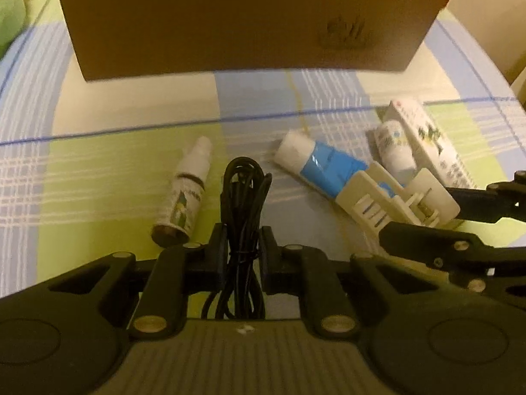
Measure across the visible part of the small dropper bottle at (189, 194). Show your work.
Real size ≈ 2.3 cm
Edges: (170, 186), (202, 199)
Size in the image = √((202 - 170)² + (199 - 186)²) = 35 px
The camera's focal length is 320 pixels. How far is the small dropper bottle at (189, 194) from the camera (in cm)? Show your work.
Distance from the camera = focal length × real size / size in the image = 320 × 2.3 / 35 = 21.0 cm
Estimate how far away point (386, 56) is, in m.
0.303
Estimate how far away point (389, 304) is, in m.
0.063
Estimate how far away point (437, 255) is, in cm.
12.3
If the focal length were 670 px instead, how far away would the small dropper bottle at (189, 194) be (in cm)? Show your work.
Distance from the camera = focal length × real size / size in the image = 670 × 2.3 / 35 = 44.0 cm
